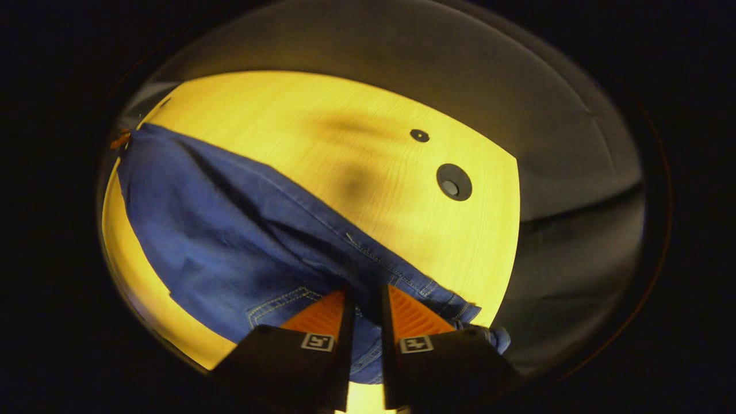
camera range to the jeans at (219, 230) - 13 cm
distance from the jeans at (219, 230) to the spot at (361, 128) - 20 cm
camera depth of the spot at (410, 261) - 17 cm
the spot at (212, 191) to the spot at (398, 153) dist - 21 cm
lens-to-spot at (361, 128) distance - 20 cm
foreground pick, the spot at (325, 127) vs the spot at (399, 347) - the spot at (399, 347)
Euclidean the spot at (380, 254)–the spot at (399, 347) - 10 cm
